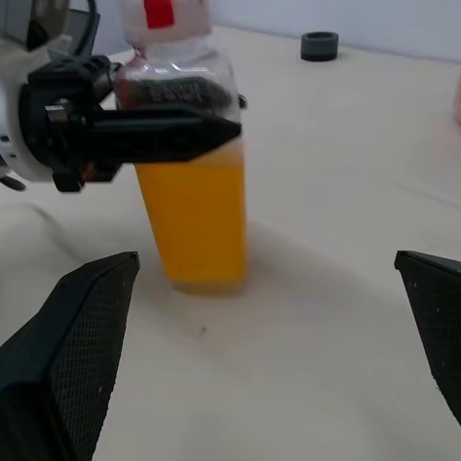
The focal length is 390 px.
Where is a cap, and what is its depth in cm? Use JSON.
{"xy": [319, 46], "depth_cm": 62.6}
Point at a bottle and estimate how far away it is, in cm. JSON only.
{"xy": [159, 34], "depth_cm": 17.4}
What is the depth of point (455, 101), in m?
0.421
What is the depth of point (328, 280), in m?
0.256
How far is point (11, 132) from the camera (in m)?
0.184
